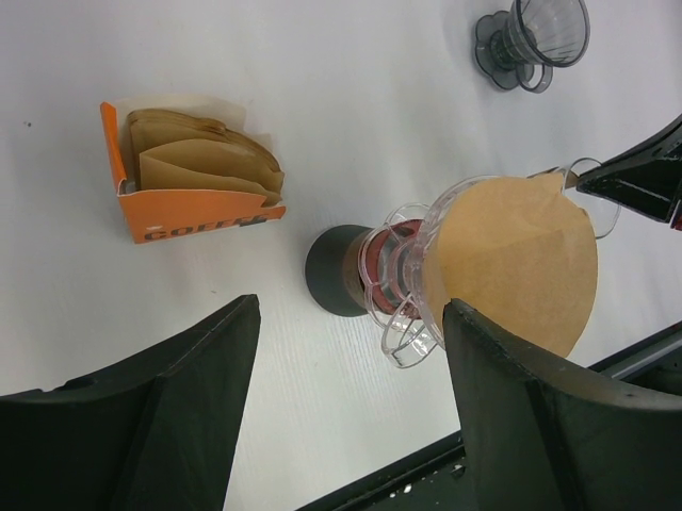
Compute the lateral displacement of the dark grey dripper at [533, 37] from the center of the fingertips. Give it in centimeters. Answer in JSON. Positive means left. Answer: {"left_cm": -19.2}
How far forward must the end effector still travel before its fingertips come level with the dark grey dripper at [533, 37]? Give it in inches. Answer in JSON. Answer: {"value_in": 14.8}
